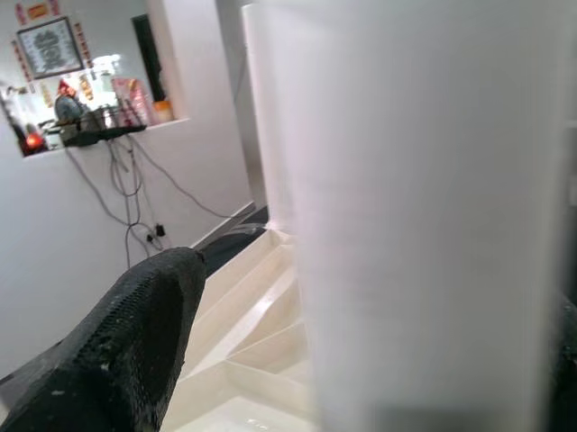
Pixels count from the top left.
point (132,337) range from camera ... 2.6 inches
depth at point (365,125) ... 2.8 inches
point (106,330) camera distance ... 2.5 inches
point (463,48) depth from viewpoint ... 2.5 inches
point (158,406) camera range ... 2.8 inches
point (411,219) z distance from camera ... 2.7 inches
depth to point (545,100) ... 2.4 inches
